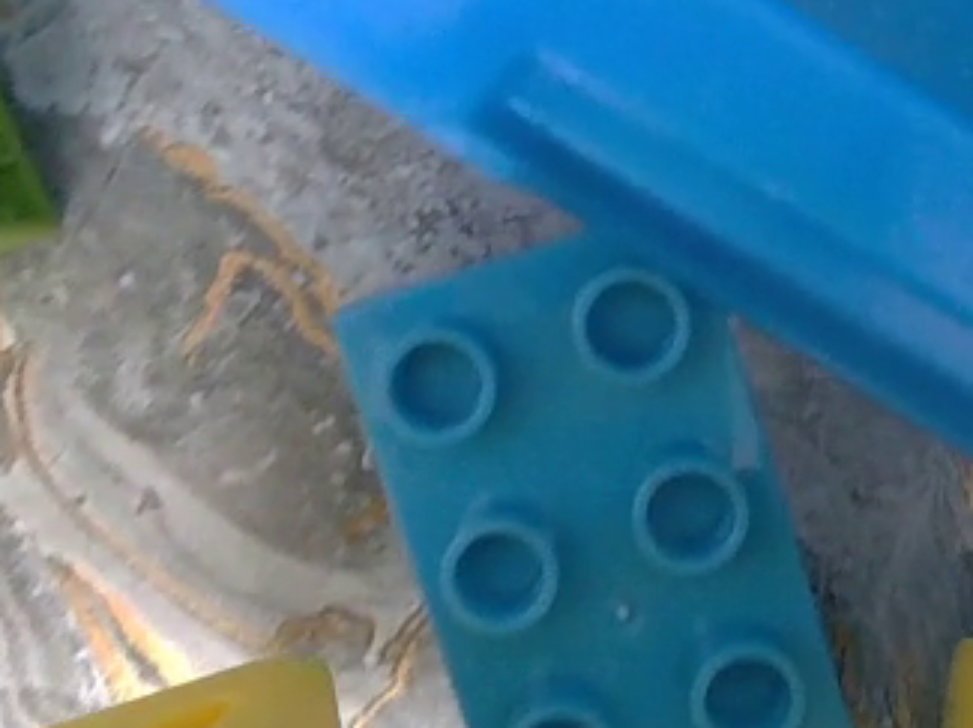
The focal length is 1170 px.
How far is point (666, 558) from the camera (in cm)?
9.3
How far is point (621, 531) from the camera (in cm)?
9.6
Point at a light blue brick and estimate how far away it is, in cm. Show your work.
Location: (612, 588)
Edges: (445, 658), (793, 548)
Apparent size = √((793 − 445)² + (658 − 548)²) = 365 px
Physical size ≈ 3.0 cm
Distance from the camera = focal length × physical size / apparent size = 1170 × 3.0 / 365 = 9.6 cm
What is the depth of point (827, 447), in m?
0.12
